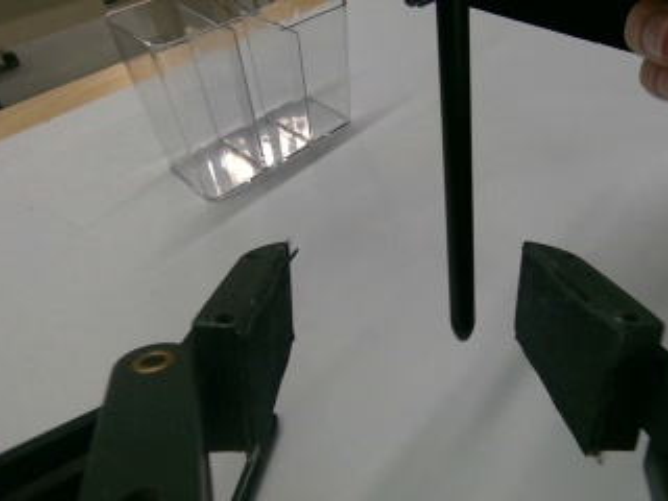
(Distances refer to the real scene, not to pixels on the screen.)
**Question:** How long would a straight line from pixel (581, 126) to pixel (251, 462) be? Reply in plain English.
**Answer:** I'd say 31 centimeters.

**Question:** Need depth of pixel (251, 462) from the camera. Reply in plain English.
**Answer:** 18 centimeters or so.

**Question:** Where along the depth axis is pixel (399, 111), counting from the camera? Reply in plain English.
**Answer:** About 35 centimeters from the camera.

